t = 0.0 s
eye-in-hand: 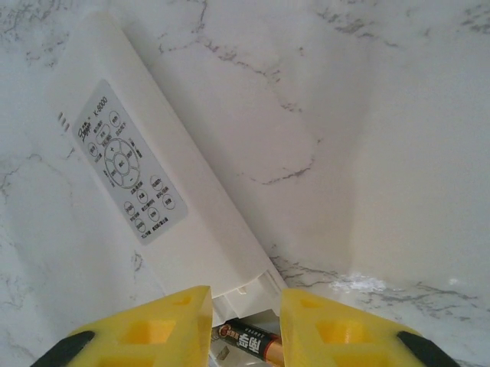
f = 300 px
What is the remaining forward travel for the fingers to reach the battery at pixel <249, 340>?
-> 1.0 cm
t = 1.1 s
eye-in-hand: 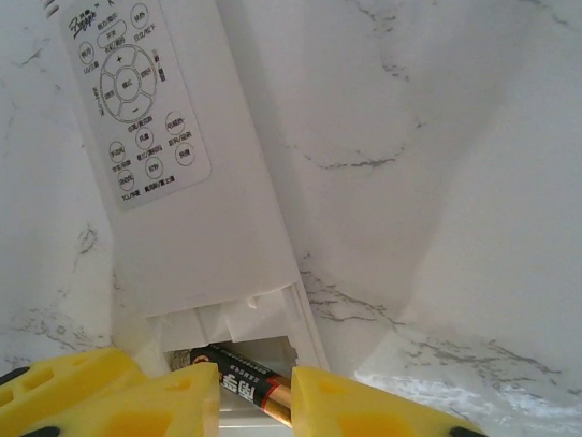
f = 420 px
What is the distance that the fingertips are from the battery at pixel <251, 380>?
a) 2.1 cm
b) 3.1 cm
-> a
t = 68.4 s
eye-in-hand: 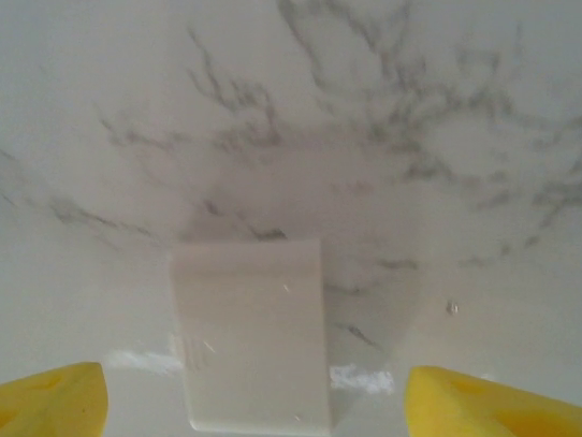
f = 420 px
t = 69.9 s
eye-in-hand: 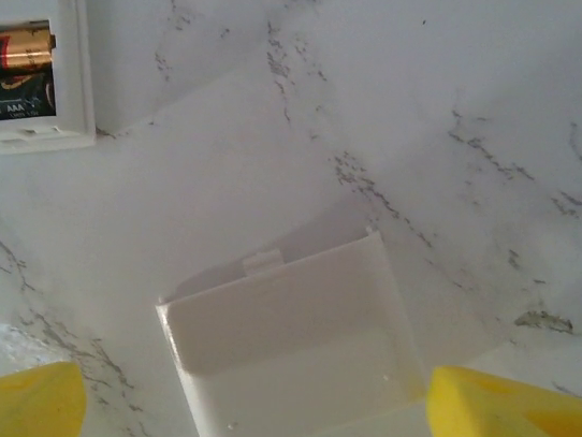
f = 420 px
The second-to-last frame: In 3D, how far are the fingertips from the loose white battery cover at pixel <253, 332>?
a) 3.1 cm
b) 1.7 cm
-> b
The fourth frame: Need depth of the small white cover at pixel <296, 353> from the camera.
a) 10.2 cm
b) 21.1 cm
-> a
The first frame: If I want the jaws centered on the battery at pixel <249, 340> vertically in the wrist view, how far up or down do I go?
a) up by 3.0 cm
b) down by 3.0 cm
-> b
